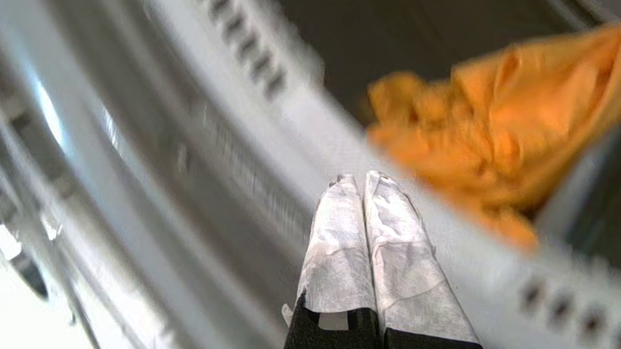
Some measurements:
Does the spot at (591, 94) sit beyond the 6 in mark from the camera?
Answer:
yes
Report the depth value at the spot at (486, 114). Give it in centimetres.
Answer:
28.6 cm
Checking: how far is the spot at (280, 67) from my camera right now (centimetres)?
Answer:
18.2 cm
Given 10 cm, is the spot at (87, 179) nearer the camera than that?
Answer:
no
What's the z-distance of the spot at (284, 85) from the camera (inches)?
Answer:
7.1 in
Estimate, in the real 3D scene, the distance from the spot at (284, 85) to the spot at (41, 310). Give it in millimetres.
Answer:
1525 mm
